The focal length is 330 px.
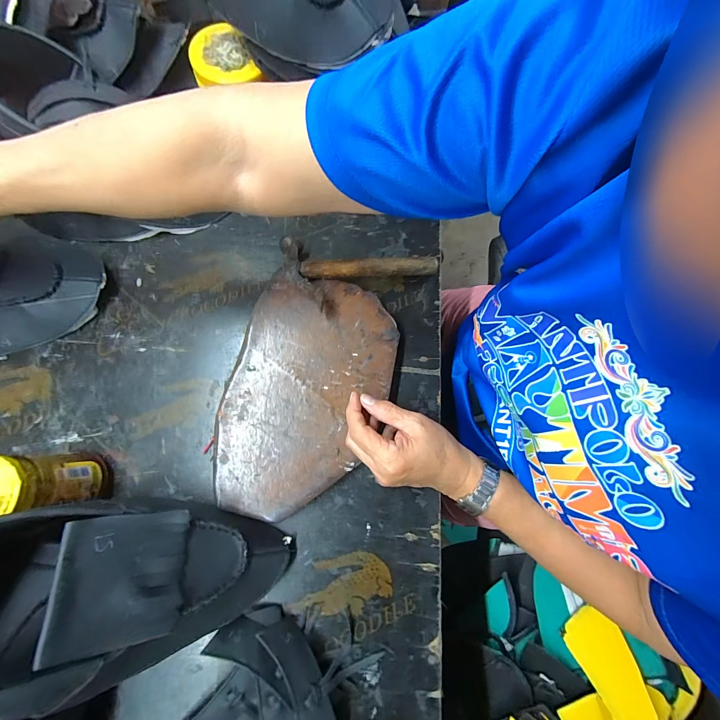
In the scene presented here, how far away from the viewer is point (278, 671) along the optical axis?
282 millimetres

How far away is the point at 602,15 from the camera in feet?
0.44

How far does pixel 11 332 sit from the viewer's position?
372mm

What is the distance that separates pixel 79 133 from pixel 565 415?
0.41 metres

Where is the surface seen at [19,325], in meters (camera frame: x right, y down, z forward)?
(-0.384, -0.039, 0.371)

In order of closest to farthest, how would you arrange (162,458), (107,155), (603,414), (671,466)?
(671,466) < (603,414) < (107,155) < (162,458)

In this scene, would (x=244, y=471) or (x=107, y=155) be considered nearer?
(x=107, y=155)

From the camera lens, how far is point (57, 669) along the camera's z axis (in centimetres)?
19.6

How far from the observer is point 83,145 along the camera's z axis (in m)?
0.24

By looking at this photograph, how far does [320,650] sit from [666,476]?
1.066 feet

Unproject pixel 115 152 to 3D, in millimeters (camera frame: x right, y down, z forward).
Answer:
(-180, -153, 242)

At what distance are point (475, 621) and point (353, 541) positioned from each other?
1.120 feet

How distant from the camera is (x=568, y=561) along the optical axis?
0.30 metres

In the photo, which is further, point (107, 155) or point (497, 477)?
point (497, 477)

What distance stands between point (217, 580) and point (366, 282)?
13.36 inches

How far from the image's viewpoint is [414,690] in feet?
1.01

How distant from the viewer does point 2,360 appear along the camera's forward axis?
383mm

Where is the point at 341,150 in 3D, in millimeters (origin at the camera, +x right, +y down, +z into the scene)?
(-12, -133, 209)

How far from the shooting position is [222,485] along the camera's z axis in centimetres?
33.4

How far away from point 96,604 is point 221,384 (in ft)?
0.69

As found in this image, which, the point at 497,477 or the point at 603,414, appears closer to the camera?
the point at 603,414

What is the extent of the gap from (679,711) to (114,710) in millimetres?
750

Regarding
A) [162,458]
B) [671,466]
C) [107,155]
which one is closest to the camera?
[671,466]
